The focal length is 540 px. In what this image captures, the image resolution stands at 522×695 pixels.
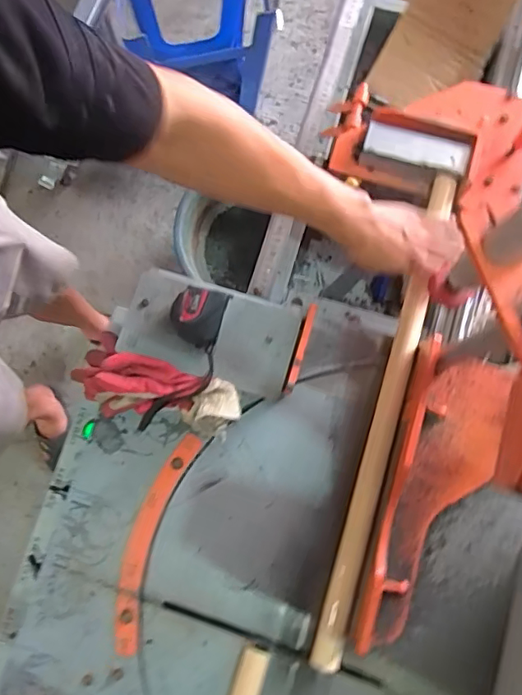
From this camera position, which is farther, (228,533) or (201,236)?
(201,236)

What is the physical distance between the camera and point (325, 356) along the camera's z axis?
675mm

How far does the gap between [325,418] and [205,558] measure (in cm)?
21.2

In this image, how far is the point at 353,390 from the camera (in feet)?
2.168

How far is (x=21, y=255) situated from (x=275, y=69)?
1135 mm

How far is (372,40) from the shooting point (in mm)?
859

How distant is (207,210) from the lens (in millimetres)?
1461

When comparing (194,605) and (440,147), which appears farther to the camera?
(440,147)

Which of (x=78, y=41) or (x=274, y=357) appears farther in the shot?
(x=274, y=357)

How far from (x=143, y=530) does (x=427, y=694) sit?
352mm

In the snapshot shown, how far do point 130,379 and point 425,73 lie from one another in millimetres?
651

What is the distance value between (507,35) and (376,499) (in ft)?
2.294

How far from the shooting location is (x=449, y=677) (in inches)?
24.25

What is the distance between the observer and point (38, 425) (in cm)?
126.7

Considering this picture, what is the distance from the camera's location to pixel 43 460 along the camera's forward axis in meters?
1.320

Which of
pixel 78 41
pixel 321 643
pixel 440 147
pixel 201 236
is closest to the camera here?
pixel 78 41

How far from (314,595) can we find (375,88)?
28.94 inches

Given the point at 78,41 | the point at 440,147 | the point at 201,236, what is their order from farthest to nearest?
1. the point at 201,236
2. the point at 440,147
3. the point at 78,41

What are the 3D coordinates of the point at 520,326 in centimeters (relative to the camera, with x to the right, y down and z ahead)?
(20.1, -1.7, 43.8)

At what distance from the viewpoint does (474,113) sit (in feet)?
2.410

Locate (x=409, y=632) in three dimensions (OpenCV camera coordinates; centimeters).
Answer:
(16.3, 31.6, 62.7)

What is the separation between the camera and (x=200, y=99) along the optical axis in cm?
39.8

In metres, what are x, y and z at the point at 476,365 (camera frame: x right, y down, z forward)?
(0.258, 0.020, 0.678)
